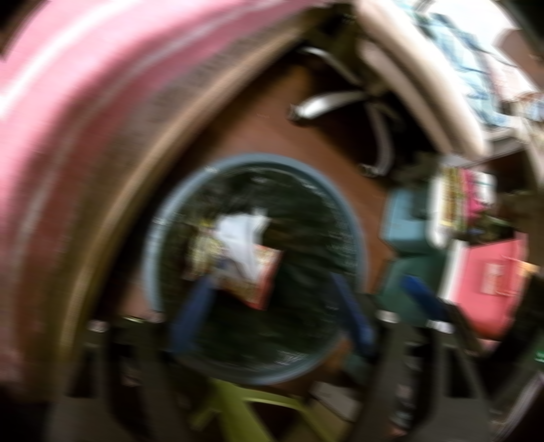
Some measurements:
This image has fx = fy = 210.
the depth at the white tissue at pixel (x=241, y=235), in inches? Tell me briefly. About 14.5 inches.
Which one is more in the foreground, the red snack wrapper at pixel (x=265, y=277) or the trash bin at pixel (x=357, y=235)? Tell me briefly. The trash bin is closer.
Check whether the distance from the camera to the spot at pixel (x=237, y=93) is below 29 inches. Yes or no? Yes
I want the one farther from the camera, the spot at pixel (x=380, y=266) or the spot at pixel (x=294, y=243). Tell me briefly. It's the spot at pixel (x=380, y=266).
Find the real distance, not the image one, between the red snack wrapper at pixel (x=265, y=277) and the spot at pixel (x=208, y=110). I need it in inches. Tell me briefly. Just about 12.8 inches.
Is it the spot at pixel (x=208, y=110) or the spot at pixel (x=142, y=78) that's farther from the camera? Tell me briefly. Looks like the spot at pixel (x=208, y=110).
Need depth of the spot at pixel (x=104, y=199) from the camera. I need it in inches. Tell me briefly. Roughly 7.0 inches.
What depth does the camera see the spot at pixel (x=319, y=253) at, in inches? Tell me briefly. About 13.2 inches from the camera.
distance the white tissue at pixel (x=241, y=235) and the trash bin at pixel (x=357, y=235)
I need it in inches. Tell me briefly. Around 7.7 inches.
